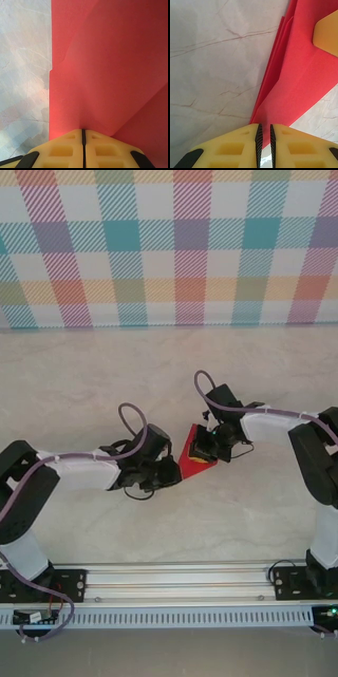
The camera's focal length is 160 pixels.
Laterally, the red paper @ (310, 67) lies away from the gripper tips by 3 cm to the right.
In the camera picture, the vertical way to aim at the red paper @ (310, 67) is up.
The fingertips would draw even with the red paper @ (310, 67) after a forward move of 3 cm.
